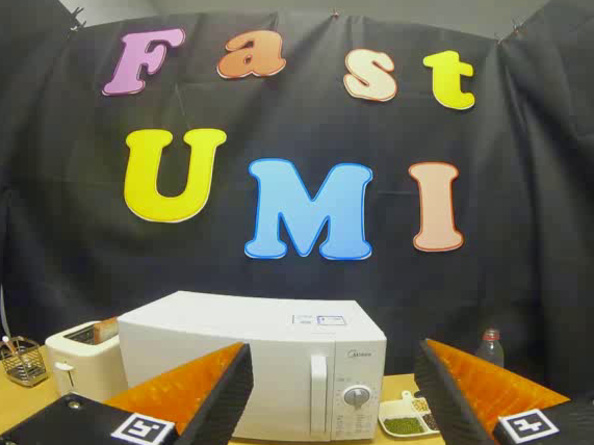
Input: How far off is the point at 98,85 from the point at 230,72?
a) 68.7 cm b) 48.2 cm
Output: b
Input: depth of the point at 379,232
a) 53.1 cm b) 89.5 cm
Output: b
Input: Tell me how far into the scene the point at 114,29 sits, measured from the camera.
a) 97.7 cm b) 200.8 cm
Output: a
